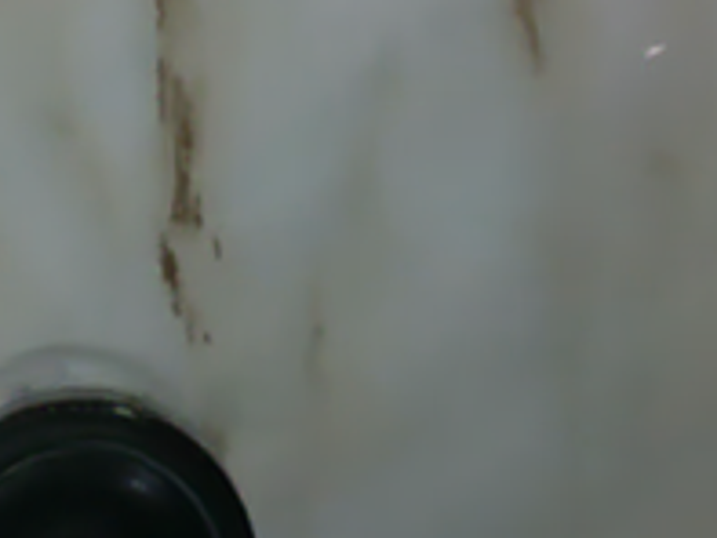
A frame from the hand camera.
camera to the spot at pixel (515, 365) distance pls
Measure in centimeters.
41.8 centimeters
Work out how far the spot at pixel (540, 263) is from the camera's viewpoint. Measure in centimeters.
41.8 centimeters
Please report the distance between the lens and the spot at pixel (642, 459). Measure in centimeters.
42.5 centimeters
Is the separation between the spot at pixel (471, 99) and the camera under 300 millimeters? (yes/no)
no
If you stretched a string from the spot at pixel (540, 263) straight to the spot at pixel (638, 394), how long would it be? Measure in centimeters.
4.0 centimeters
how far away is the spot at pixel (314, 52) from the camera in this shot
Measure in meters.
0.406 meters
